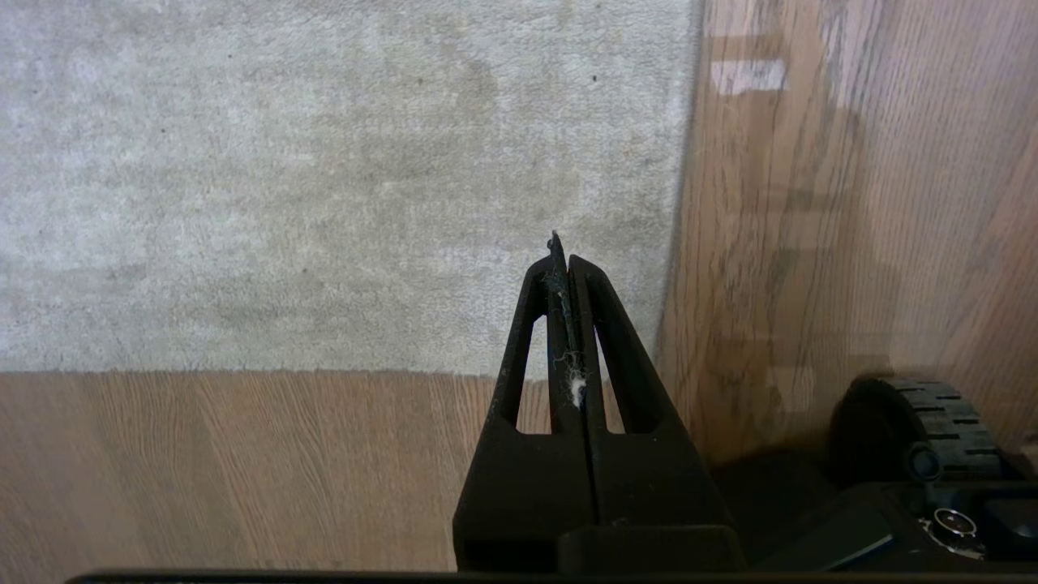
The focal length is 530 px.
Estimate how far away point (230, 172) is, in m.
0.456
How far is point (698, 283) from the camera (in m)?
0.494
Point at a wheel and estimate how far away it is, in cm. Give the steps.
Location: (895, 412)
Endpoints: (830, 431), (985, 426)
Apparent span = √((985 − 830)² + (431 − 426)²) = 155 px
Actual span ≈ 13.7 cm
Distance from the camera = focal length × actual span ÷ apparent span = 530 × 13.7 ÷ 155 = 46.8 cm
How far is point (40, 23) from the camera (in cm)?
41.6
